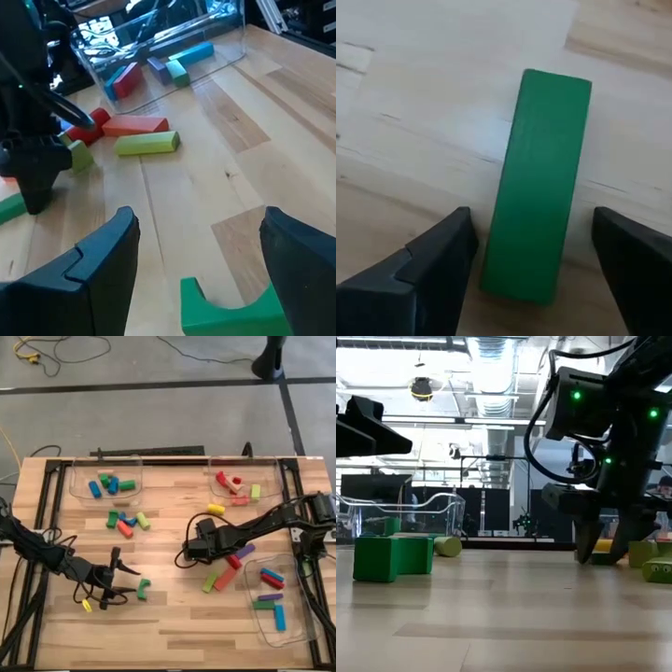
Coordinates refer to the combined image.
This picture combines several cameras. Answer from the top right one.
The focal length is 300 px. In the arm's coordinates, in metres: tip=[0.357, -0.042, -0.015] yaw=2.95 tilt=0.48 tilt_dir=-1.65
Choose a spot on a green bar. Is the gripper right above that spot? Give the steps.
Green bar: at (539, 191)
Where the gripper would land: (539, 221)
Offset right in the image ~ -0.001 m
Offset up in the image ~ 0.009 m
Image right, in the arm's axes = (cos(yaw), sin(yaw)) = (cos(2.95), sin(2.95)) = (-0.982, 0.190)
Image up, in the arm's axes = (-sin(yaw), cos(yaw)) = (-0.190, -0.982)
Move = offset right * image right + offset up * image up = -0.001 * (-0.982, 0.190) + 0.009 * (-0.190, -0.982) = (-0.001, -0.009) m
Target = tip + move = (0.357, -0.042) + (-0.001, -0.009) = (0.356, -0.051) m
Length of the move = sqrt((-0.001)**2 + (-0.009)**2) = 0.009 m
Lined up (within 0.02 m)? 0.009 < 0.02, so yes
